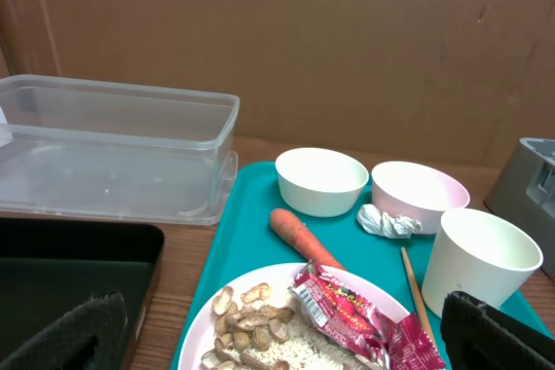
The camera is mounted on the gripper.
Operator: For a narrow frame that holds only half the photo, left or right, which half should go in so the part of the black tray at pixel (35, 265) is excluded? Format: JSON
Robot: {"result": "right"}
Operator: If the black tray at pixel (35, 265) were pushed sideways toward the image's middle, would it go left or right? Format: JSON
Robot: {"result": "right"}
